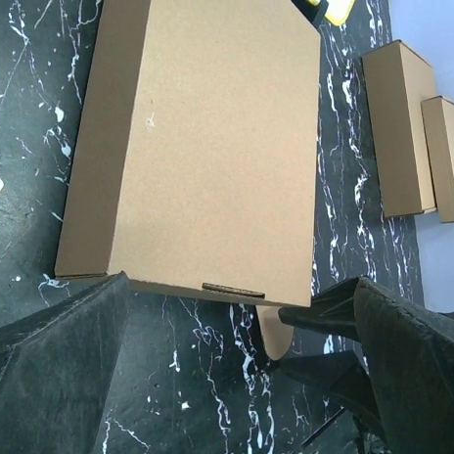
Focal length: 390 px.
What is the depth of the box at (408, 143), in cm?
58.5
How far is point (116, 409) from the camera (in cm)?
24.3
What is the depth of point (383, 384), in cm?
11.7
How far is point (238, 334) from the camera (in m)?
0.334
